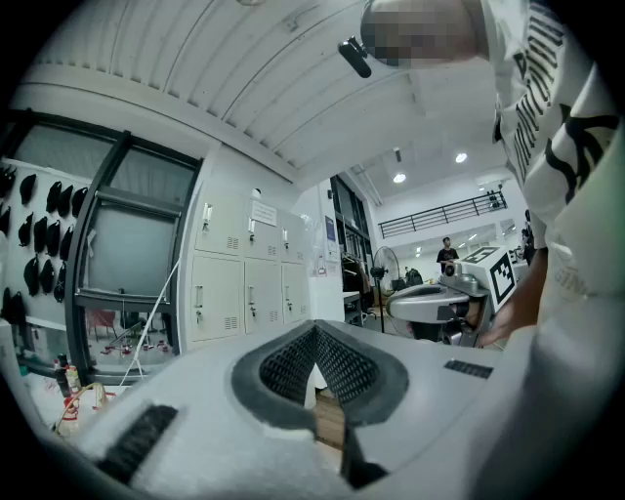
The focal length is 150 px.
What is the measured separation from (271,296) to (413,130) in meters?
2.110

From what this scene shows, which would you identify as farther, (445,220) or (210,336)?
(445,220)

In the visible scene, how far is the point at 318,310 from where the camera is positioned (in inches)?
47.46

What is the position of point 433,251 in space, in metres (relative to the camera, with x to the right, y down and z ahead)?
(5.208, 0.168, 5.341)

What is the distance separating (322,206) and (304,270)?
1.761 m

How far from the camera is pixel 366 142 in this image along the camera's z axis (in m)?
1.465

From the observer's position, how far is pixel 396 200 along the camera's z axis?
6025 mm

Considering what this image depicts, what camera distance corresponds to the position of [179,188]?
1152 mm

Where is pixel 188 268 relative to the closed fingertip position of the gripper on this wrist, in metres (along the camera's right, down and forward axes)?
(-0.607, 0.046, 0.481)

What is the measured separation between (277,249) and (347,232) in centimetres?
332.0

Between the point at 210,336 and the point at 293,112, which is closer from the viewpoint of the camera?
the point at 210,336

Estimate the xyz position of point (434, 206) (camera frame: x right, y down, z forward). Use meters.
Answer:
(5.110, -1.731, 5.059)

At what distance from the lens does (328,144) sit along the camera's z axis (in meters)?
1.646

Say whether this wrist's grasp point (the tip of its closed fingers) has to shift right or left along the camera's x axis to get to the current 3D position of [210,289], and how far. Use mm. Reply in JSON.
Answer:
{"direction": "left", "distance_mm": 530}

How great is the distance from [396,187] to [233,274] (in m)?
7.079

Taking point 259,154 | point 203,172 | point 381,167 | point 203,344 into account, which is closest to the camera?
point 203,344

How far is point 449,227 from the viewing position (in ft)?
15.238

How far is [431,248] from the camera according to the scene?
213.47 inches

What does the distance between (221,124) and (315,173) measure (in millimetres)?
1287

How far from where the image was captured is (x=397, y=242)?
5.888m

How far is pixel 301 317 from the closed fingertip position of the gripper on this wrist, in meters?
1.113

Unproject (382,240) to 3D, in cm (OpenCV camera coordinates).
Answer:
(313.6, -31.0, 626.2)

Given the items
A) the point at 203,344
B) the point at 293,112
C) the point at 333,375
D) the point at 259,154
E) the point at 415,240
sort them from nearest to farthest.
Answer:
the point at 333,375 → the point at 203,344 → the point at 293,112 → the point at 259,154 → the point at 415,240

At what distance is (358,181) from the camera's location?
5.224 metres

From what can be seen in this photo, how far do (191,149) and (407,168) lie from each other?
21.149 feet

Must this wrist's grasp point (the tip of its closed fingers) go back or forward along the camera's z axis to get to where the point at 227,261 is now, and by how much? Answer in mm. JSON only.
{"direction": "forward", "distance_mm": 649}
